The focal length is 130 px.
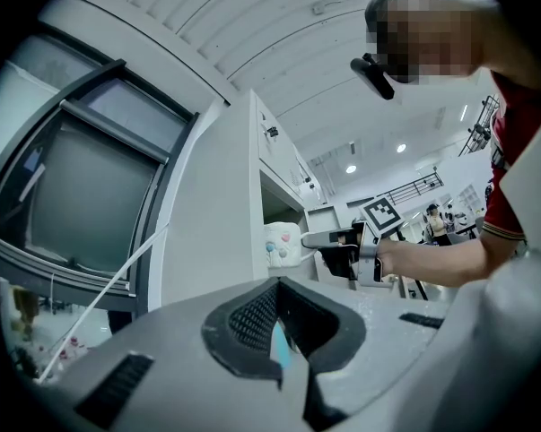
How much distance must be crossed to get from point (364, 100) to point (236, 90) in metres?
1.674

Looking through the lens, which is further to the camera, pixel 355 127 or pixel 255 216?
pixel 355 127

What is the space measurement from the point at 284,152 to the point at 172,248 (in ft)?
1.620

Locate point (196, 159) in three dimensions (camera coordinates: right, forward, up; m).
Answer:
(-0.299, 0.479, 0.226)

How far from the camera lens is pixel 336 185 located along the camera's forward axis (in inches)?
202.73

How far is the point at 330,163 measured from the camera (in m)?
4.290

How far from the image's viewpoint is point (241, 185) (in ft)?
0.753

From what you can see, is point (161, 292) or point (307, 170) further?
point (307, 170)

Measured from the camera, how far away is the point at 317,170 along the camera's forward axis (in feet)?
15.436

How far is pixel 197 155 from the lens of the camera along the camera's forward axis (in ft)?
1.591

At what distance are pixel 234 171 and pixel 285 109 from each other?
175.4cm

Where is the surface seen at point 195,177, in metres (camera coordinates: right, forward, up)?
(-0.248, 0.403, 0.127)

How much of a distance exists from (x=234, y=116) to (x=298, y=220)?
437 mm

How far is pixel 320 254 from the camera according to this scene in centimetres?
39.9

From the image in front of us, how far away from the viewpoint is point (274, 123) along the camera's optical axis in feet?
1.738

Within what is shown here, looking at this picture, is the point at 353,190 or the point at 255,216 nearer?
the point at 255,216

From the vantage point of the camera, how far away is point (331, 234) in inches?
9.46

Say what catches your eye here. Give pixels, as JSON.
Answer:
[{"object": "dark window", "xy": [77, 198]}]
